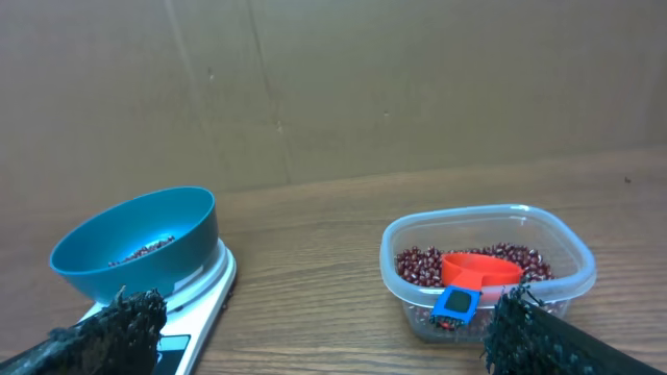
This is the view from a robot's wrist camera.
Prompt: Fingertips to the scale at pixel [198, 298]: how far?
Response: Around 31.1 centimeters, I'd say.

Prompt: Looking at the gripper, is the orange scoop at pixel [469, 276] off to its left or its right?
Response: right

Prompt: 7 centimeters forward along the gripper axis — would that still leave it short of the orange scoop at pixel [469, 276]? Yes or no?
Response: Yes.

Prompt: from the fingertips, is the blue bowl at pixel [168, 213] under 70 centimeters away
Yes or no?
Response: Yes.

